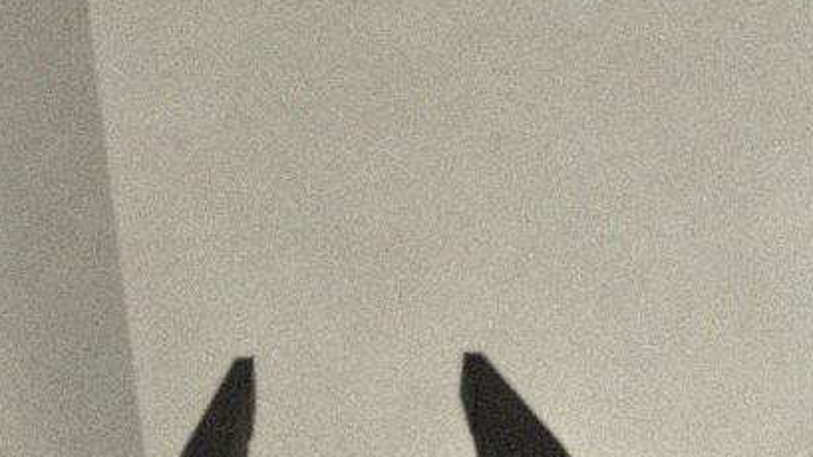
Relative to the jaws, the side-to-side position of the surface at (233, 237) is forty millimetres to the left.
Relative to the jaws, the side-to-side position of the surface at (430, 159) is thirty-one millimetres to the right.
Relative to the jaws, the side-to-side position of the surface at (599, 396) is one hundred twelve millimetres to the right.
